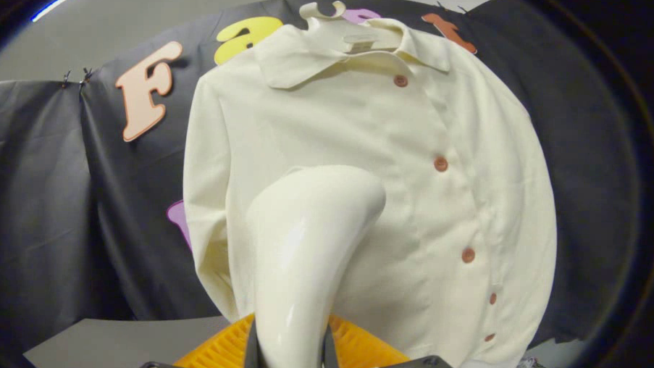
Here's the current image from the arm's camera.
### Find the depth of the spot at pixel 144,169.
Depth: 49.0 cm.

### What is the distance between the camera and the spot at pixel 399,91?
21.4 cm from the camera.

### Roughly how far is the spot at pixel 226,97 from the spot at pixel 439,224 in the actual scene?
Looks like 24.6 cm.

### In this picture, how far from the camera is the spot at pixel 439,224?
It's about 19.5 cm away.

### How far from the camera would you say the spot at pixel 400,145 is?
Roughly 20.6 cm from the viewpoint.

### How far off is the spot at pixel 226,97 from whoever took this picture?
The spot at pixel 226,97 sits about 21.2 cm away.

